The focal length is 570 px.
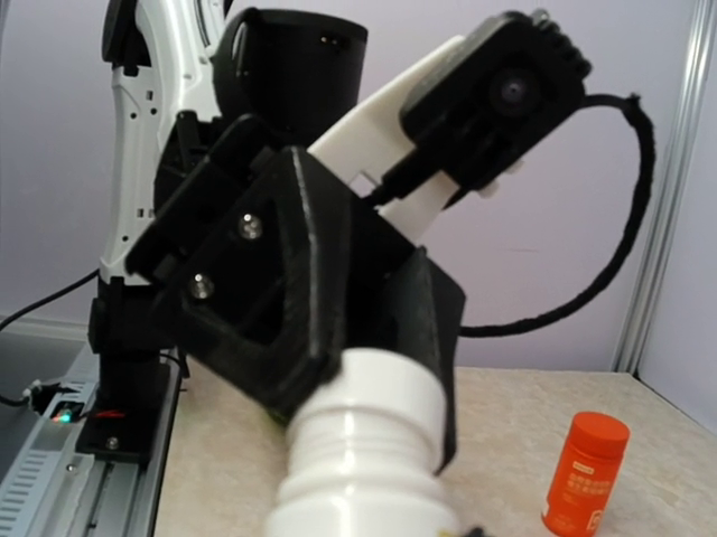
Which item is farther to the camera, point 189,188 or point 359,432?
point 189,188

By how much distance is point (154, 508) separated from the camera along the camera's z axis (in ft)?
1.426

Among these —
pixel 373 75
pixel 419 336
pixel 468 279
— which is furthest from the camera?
pixel 468 279

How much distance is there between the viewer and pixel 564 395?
780mm

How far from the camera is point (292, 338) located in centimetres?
10.5

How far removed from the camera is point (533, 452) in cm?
61.1

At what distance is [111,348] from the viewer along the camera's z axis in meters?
0.518

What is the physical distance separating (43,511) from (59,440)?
0.106m

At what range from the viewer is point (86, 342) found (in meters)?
0.705

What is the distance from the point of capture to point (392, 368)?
0.098 meters

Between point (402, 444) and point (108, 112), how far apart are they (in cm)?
71.5

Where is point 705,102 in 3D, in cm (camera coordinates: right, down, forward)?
(57.0, -27.0, 81.9)

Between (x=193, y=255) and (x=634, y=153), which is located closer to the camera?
(x=193, y=255)

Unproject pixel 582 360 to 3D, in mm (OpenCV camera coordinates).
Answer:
(400, 161, 951)

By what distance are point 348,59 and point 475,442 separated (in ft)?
1.635

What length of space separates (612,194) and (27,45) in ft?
2.888

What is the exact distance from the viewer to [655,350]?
906 millimetres

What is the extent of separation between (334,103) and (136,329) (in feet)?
1.169

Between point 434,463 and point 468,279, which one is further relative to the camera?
point 468,279

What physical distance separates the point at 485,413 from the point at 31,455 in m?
0.511

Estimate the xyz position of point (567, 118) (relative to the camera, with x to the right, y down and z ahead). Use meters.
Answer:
(0.063, -0.044, 0.159)

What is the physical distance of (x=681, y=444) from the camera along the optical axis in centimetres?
66.7

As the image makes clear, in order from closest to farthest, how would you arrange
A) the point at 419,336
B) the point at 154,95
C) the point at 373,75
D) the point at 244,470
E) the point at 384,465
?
the point at 384,465
the point at 419,336
the point at 154,95
the point at 244,470
the point at 373,75
